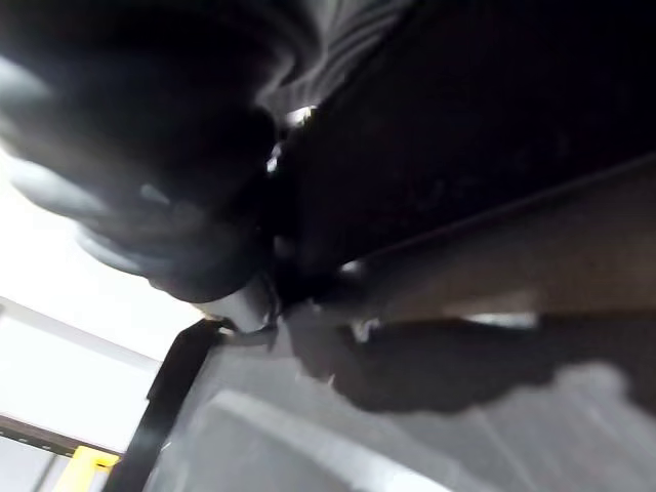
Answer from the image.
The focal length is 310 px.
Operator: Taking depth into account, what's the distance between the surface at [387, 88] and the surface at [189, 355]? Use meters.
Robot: Approx. 0.157 meters
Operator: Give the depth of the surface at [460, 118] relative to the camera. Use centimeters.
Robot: Approx. 8.0 centimeters
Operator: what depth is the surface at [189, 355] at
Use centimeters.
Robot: Approx. 16.6 centimeters
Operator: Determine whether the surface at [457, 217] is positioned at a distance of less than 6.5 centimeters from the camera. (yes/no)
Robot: No
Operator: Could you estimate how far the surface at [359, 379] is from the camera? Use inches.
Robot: Approx. 3.6 inches
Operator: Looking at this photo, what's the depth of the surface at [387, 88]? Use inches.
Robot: Approx. 2.7 inches
